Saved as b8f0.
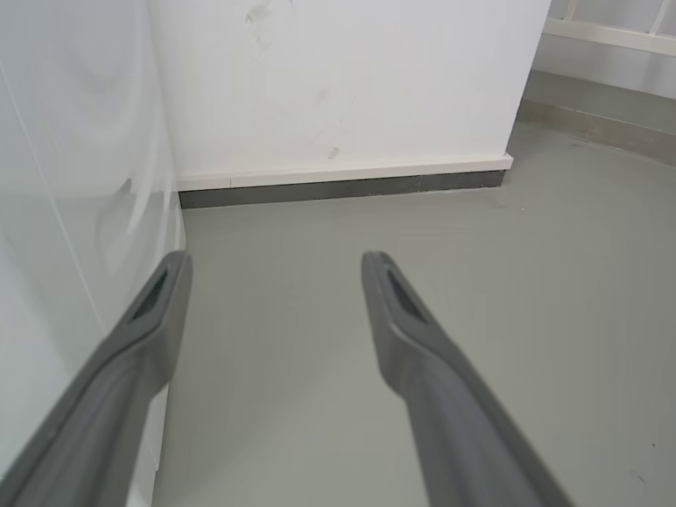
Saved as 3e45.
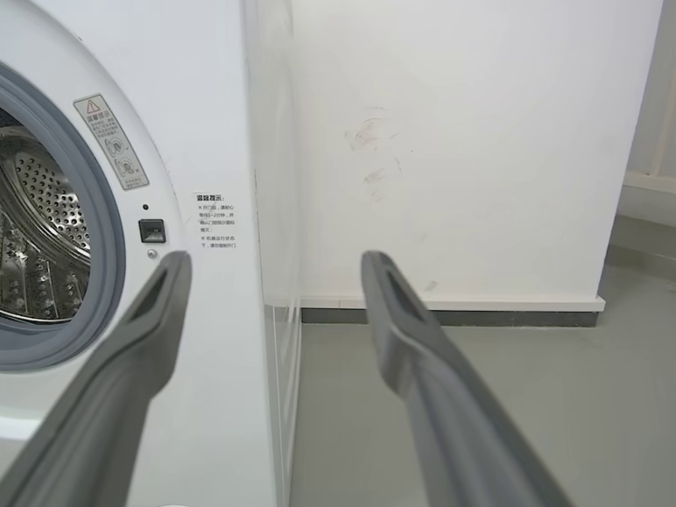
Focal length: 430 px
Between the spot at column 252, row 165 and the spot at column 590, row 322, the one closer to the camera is the spot at column 252, row 165.
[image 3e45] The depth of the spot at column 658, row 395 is 891 millimeters.
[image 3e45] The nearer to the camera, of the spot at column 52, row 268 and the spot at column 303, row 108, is the spot at column 52, row 268.
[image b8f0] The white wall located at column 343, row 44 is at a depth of 747 millimeters.
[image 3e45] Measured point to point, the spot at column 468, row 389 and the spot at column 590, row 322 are 1173 millimeters apart.
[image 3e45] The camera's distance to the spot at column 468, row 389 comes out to 77 millimeters.
